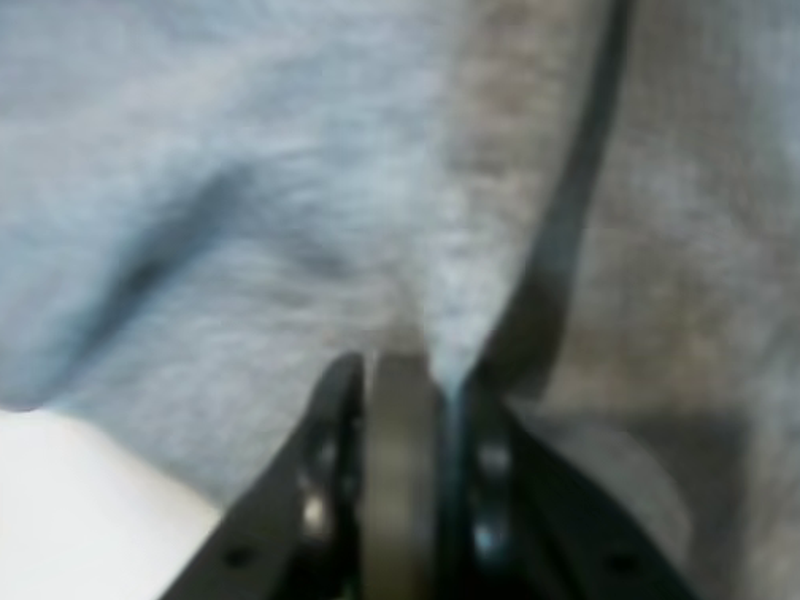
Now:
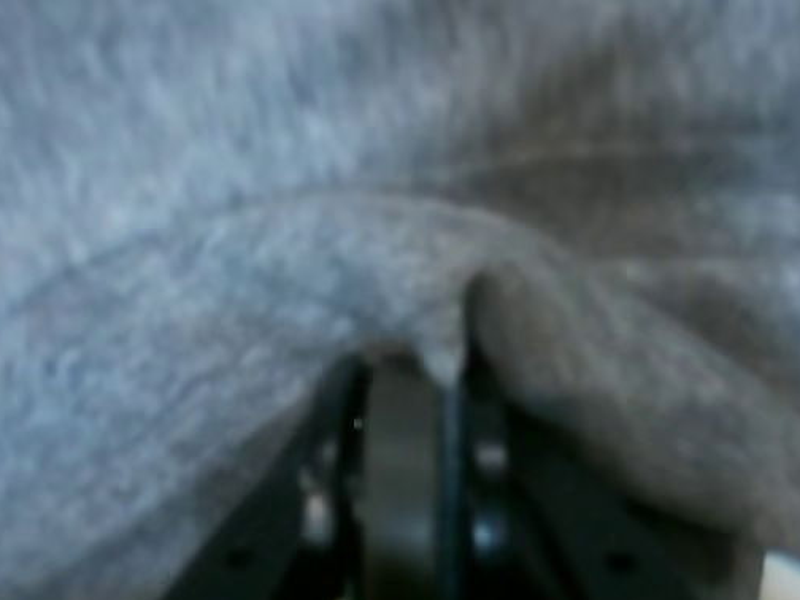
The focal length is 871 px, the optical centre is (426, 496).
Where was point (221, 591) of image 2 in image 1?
on the gripper
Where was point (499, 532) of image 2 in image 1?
on the gripper
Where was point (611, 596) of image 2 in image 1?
on the gripper
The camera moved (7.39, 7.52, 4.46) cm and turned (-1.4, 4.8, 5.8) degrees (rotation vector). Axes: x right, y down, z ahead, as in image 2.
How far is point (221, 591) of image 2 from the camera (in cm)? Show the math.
Same point in image 1: it moves with the camera, so can't triangulate
Depth by eye ~ 8.0 cm
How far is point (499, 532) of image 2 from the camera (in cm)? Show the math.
Same point in image 1: it moves with the camera, so can't triangulate
Depth by eye ~ 9.2 cm
